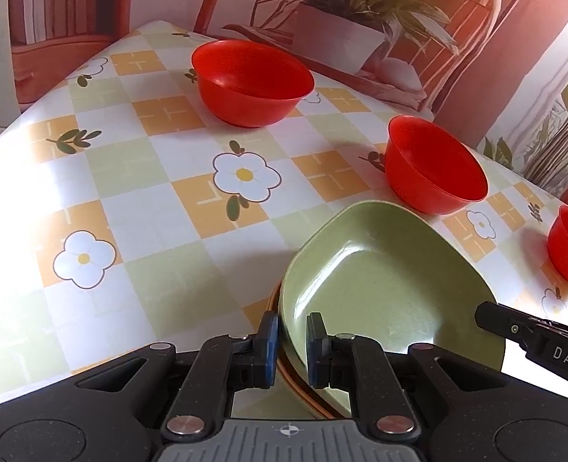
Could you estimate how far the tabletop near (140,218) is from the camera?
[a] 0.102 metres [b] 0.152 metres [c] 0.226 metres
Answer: [c]
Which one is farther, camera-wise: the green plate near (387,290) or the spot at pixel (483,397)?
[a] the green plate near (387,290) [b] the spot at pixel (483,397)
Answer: [a]
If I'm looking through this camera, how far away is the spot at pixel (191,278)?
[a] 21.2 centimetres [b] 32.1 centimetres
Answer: [a]
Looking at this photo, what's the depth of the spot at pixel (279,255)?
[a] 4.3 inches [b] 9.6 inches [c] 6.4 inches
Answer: [b]
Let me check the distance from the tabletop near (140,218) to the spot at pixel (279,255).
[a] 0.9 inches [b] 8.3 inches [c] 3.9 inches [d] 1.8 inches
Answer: [c]
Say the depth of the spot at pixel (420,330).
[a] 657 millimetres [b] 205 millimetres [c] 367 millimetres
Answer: [b]
